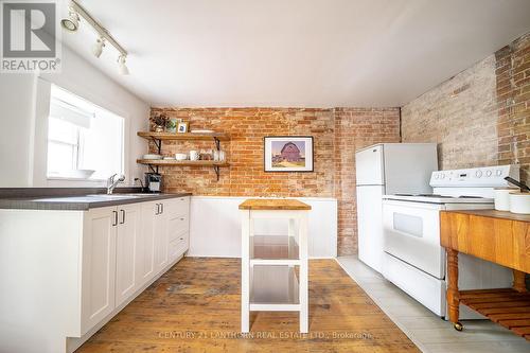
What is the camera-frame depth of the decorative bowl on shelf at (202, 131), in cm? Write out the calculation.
Edge pixels: (190, 131), (215, 131)
Physical size across the line of sight ~ 36.6 cm
Size in pixels = 215 - 190 = 25 px
Focal length ~ 230 px
Depth = focal length * physical size / size in pixels = 230 * 36.6 / 25 = 336.7 cm
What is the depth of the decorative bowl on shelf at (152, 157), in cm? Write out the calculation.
Edge pixels: (142, 156), (162, 156)
Physical size across the line of sight ~ 30.0 cm
Size in pixels = 162 - 142 = 20 px
Depth = focal length * physical size / size in pixels = 230 * 30.0 / 20 = 345.0 cm
